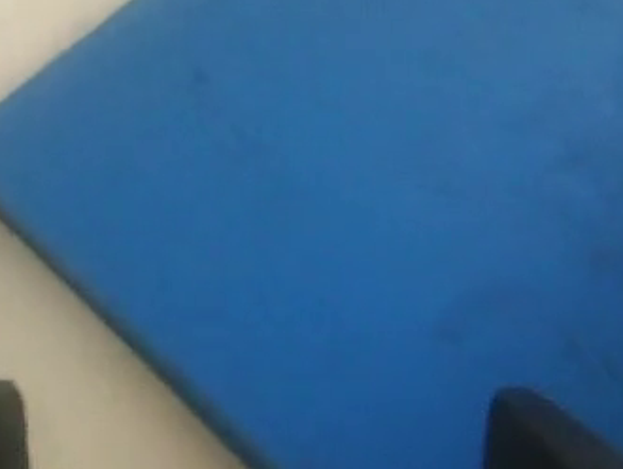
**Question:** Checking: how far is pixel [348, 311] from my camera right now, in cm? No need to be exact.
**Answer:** about 17cm

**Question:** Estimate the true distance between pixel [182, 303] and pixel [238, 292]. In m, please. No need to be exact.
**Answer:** about 0.01m

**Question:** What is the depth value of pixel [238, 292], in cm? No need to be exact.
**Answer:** about 16cm

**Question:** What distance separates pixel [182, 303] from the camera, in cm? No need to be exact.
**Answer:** about 16cm

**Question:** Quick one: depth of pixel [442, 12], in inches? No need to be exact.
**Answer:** about 8in

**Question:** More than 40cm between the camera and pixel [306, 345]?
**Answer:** no

